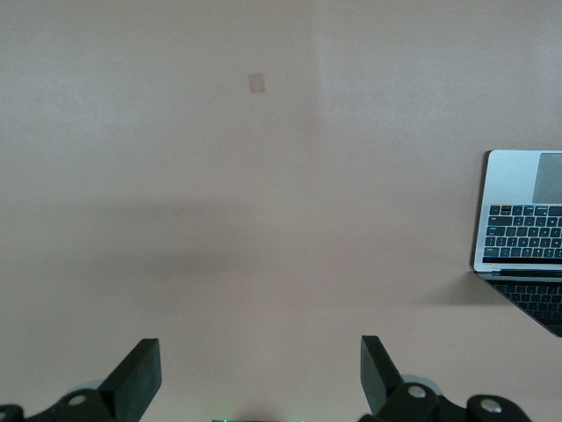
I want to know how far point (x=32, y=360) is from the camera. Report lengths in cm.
65.3 centimeters
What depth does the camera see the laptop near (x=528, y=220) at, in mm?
568 millimeters
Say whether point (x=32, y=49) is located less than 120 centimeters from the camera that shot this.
Yes
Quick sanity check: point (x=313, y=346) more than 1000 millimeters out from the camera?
No
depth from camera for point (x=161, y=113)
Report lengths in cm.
54.9 centimeters
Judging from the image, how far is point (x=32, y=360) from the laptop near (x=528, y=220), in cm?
94.3 centimeters
